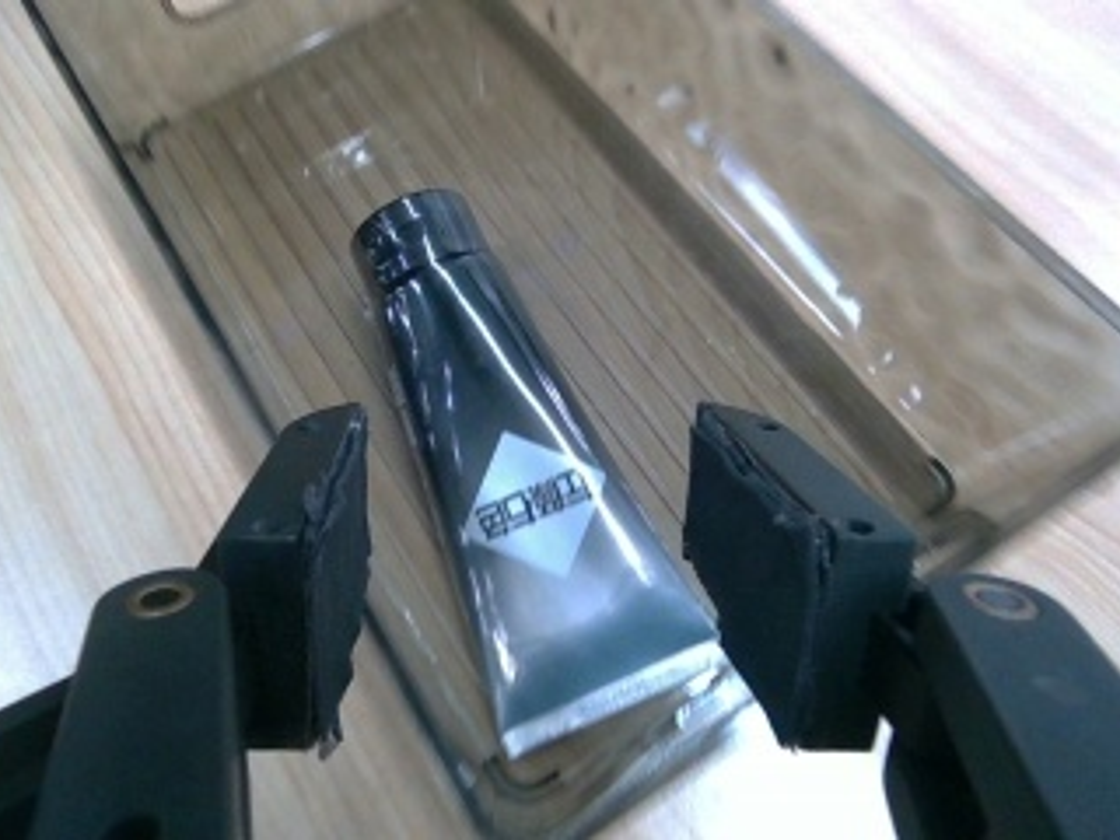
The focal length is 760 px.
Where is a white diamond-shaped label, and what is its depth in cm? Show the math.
Position in the image: (533, 505)
Edge pixels: (513, 559), (556, 452)
Size in pixels = √((556 - 513)² + (559 - 452)²) = 115 px
Physical size ≈ 2.9 cm
Distance = focal length · physical size / size in pixels = 760 · 2.9 / 115 = 19.2 cm
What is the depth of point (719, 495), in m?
0.091
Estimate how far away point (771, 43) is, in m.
0.188
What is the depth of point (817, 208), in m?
0.205
